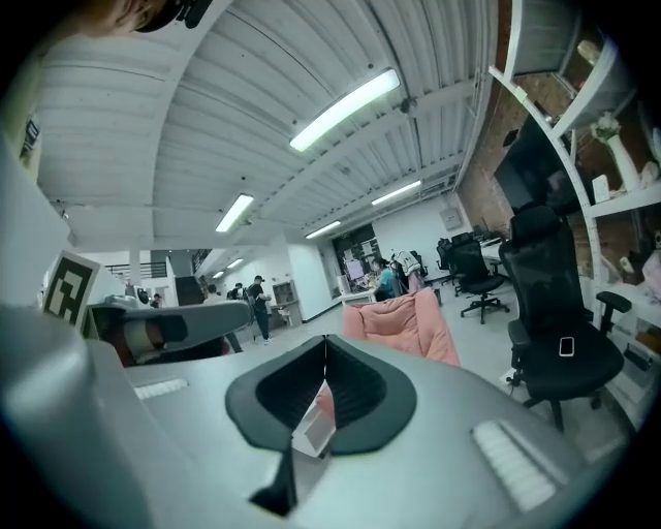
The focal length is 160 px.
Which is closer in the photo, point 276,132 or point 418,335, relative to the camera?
point 418,335

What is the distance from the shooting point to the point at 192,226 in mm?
2772

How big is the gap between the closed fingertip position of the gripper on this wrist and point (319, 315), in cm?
491.1

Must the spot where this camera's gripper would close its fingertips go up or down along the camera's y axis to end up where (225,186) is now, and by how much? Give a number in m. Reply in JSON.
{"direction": "up", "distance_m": 1.202}

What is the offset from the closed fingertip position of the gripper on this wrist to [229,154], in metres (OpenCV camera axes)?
(-1.224, -1.378, 1.480)

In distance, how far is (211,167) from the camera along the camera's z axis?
1654 millimetres

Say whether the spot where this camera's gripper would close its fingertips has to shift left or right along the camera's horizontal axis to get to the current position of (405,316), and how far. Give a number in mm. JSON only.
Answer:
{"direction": "right", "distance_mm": 511}

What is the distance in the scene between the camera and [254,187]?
94.89 inches

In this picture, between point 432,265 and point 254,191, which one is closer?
point 254,191

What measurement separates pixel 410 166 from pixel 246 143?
10.618ft

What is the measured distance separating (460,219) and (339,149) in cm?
436.3

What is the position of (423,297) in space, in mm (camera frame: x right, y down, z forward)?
(613, 245, 869)

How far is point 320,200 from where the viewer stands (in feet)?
11.71

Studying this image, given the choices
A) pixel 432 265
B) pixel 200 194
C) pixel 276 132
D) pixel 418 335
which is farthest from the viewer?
pixel 432 265

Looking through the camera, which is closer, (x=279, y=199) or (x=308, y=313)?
(x=279, y=199)

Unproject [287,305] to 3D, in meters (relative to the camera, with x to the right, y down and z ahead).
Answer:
(-1.046, 1.282, 4.057)

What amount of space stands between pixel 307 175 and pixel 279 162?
1.603 ft

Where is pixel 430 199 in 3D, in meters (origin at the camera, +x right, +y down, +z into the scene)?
(3.285, -1.839, 4.222)

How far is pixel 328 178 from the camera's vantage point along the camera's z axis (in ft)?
9.13

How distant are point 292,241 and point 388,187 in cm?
312.8

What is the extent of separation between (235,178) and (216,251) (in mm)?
3595

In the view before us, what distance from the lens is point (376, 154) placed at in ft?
7.76

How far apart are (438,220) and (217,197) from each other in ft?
18.67

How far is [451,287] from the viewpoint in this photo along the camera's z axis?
10.400 ft

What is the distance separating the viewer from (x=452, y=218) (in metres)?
3.96

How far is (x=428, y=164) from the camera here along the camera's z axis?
2900 millimetres

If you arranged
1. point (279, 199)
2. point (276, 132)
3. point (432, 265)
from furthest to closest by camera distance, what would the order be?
point (432, 265), point (279, 199), point (276, 132)
